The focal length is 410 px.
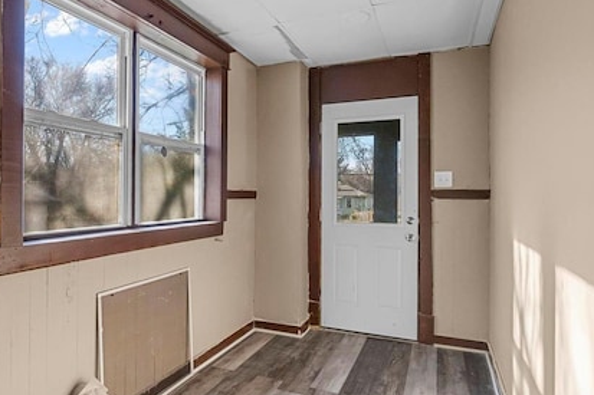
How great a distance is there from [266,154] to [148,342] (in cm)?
208

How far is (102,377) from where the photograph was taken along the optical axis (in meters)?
1.99

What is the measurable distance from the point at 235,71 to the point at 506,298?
8.68ft

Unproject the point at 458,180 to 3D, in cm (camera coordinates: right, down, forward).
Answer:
(132, -14, 356)

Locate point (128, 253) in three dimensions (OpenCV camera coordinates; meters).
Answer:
(-0.97, 0.32, 2.23)

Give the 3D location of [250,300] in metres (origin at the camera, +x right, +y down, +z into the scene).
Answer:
(-0.45, 0.98, 3.78)

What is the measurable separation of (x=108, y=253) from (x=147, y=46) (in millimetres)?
1378

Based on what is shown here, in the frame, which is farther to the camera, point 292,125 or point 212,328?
point 292,125

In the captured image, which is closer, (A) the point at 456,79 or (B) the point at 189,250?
(B) the point at 189,250

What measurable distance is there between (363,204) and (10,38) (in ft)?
9.84

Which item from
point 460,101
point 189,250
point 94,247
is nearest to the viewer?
point 94,247

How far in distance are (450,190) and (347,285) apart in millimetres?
1241

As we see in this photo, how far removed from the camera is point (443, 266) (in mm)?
3593

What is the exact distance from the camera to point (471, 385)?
9.38 ft

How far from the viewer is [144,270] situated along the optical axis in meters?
2.36

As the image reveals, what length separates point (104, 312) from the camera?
203 centimetres

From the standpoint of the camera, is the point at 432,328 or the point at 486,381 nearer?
the point at 486,381

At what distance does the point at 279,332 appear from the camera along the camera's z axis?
12.3ft

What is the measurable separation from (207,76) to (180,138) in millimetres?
629

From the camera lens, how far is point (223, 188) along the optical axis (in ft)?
10.5

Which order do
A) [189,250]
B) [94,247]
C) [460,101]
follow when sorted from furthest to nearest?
[460,101], [189,250], [94,247]

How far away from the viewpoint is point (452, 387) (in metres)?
2.82

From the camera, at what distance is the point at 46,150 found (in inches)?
72.8
